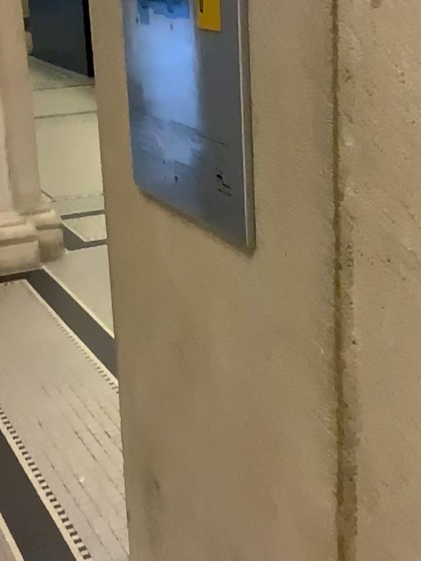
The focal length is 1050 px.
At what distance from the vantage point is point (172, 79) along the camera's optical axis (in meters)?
1.49

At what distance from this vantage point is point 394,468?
1.29m

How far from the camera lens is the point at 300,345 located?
1286 millimetres

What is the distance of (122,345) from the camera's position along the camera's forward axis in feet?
6.28

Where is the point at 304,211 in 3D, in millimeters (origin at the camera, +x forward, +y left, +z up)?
(1215, -110, 79)

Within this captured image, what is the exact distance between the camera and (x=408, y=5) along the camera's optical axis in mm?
1122

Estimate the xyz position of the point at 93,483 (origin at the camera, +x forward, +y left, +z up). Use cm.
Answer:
(315, 35, -60)

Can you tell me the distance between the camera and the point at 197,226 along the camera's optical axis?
151cm

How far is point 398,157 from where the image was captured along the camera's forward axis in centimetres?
117

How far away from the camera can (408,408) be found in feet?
4.19

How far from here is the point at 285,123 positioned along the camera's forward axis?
48.0 inches
